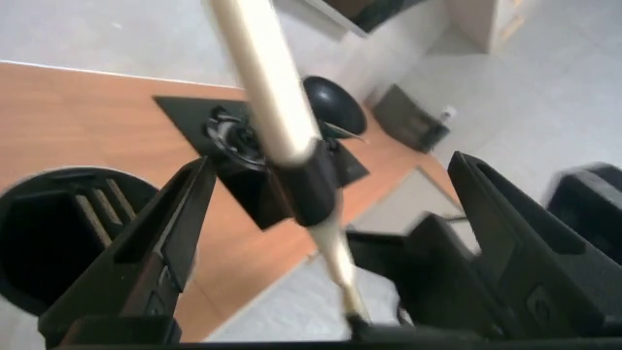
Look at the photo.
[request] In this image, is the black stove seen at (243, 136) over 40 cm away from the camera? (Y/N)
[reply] Y
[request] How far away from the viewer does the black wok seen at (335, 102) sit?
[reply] 122.1 cm
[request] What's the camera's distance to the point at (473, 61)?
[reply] 174.4 cm
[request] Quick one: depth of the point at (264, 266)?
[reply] 61.6 cm
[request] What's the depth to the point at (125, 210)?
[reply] 26.8 cm
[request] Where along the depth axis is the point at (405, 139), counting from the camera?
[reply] 167.4 cm
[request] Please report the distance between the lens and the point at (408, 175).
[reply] 142.8 cm
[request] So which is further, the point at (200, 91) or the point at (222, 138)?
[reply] The point at (200, 91)
